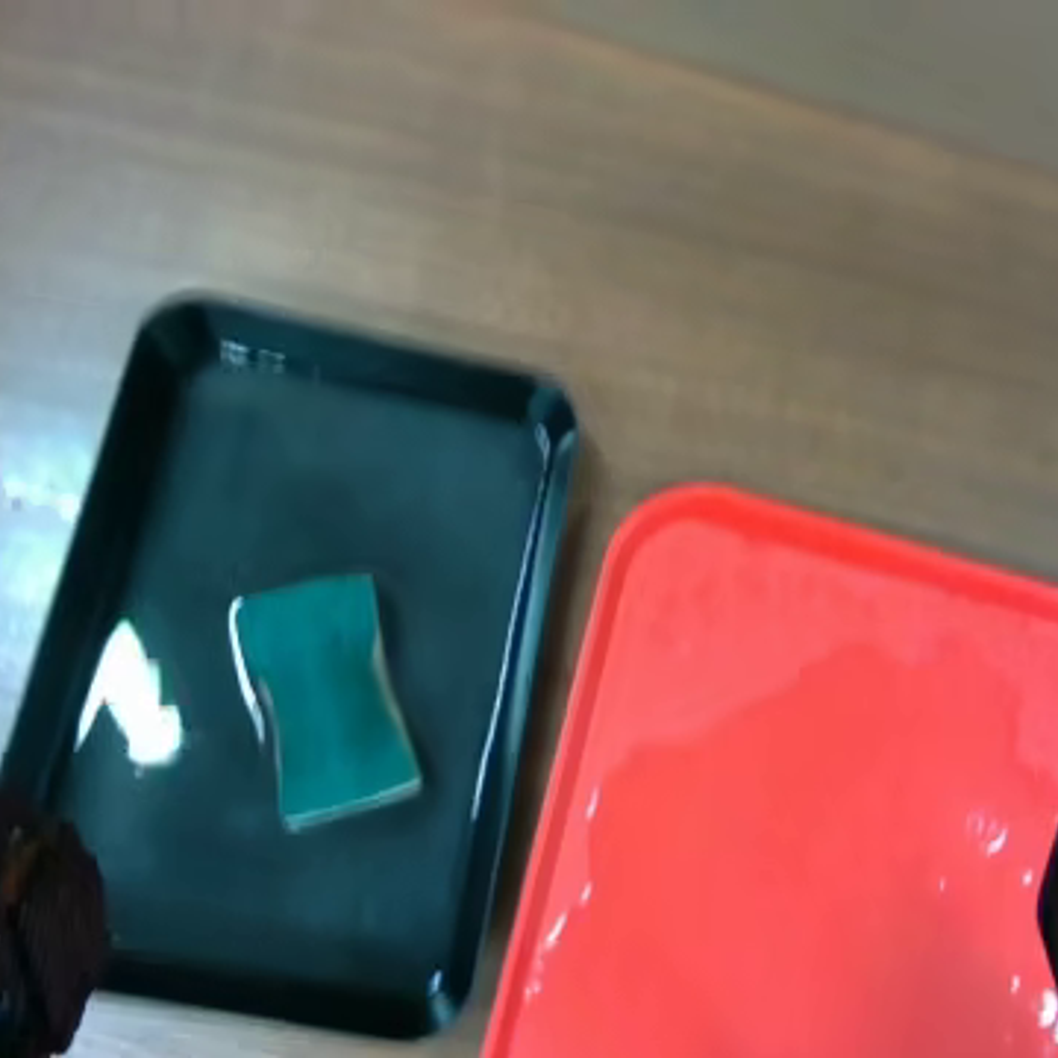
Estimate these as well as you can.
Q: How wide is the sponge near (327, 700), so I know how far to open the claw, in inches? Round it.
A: 2 in
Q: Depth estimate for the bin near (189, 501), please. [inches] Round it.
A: 16 in
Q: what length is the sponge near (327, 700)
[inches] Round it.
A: 4 in
